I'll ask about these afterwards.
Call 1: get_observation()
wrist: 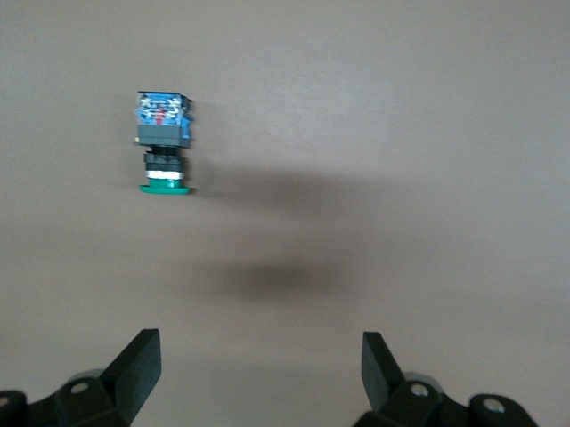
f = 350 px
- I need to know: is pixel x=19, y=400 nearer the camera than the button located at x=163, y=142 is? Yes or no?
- yes
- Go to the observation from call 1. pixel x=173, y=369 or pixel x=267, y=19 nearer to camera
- pixel x=267, y=19
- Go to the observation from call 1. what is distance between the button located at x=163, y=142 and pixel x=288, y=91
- 0.107m
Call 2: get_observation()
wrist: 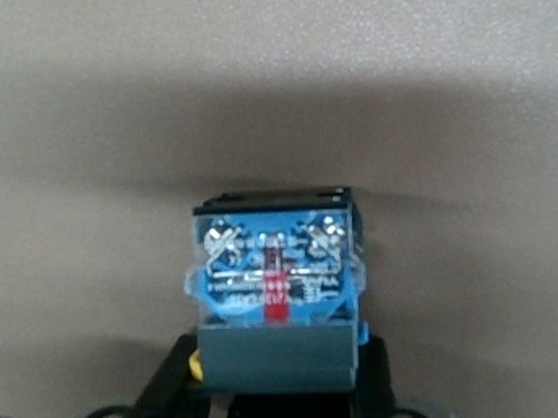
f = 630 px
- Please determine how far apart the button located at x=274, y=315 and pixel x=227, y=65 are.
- 0.061m
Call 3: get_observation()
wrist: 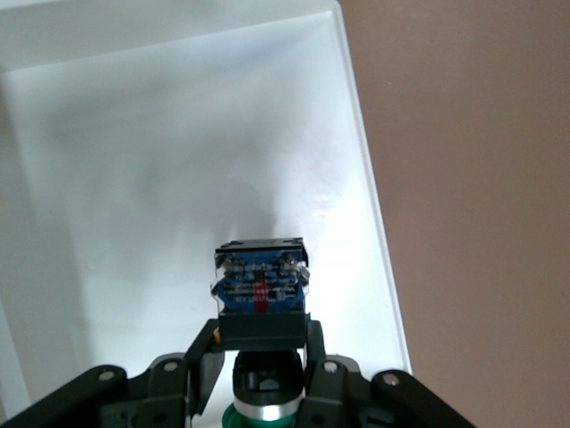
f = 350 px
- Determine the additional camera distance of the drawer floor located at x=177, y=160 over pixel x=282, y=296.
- 0.093m
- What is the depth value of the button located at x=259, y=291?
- 0.128m
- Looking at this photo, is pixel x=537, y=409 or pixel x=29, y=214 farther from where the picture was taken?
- pixel x=537, y=409
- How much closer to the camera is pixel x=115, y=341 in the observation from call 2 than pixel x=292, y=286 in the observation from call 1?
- 0.143m
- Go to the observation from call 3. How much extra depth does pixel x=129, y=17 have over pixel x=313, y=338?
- 0.057m
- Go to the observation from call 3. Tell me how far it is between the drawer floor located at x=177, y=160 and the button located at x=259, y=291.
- 0.127m
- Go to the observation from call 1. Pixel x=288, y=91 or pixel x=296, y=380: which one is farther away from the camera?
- pixel x=296, y=380
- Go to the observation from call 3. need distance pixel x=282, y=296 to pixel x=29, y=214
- 0.187m
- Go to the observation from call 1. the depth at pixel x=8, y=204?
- 0.306m
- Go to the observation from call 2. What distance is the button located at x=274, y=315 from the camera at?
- 0.132m
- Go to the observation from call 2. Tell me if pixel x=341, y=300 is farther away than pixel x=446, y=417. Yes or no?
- no
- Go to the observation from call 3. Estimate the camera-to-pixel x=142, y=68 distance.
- 0.215m
